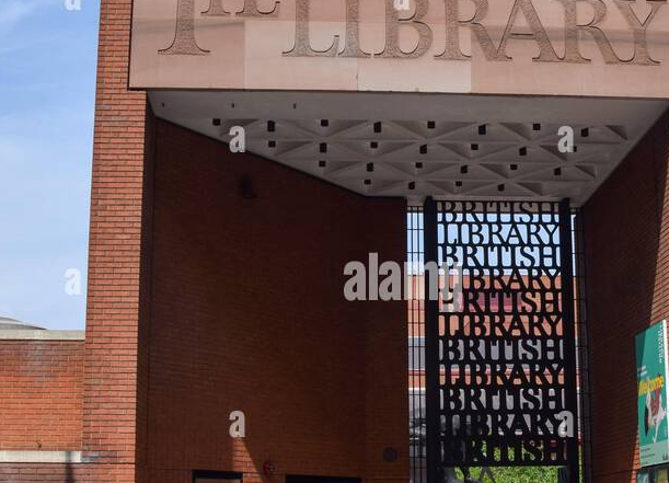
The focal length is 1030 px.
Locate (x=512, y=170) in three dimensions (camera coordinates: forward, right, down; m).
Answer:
(18.22, 3.16, -1.26)

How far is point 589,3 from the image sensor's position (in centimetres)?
1498

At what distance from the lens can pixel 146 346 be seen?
14697mm

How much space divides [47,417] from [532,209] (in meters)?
9.76

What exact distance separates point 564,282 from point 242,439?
22.5 ft

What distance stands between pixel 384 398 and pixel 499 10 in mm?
7474

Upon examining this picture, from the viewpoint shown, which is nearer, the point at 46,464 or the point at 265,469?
the point at 46,464

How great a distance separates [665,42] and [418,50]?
11.8 feet

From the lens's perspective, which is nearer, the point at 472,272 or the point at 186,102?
the point at 186,102

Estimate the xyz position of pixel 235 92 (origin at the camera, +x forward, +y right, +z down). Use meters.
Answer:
(14.74, -1.36, -2.06)

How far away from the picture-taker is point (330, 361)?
18457 millimetres

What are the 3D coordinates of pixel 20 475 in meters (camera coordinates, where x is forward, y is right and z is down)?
(13.32, -4.04, 3.02)

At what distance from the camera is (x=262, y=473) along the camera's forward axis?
54.9ft

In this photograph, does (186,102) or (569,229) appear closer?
(186,102)

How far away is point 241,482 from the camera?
53.6 ft

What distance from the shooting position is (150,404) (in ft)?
49.2

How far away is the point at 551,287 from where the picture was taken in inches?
757

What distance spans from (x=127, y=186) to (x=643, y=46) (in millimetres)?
7598

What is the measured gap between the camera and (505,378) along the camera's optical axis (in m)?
18.5

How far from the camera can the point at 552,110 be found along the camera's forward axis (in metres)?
15.3

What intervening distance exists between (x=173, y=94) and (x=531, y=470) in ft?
152
